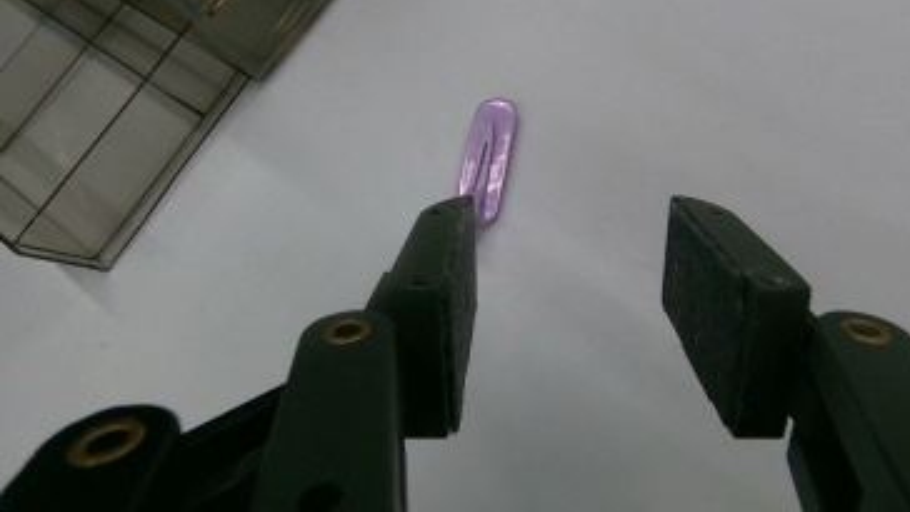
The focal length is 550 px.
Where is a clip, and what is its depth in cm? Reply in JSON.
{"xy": [488, 161], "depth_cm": 18.0}
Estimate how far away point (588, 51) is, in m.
0.190
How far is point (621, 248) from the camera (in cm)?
16.7
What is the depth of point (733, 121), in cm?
17.4
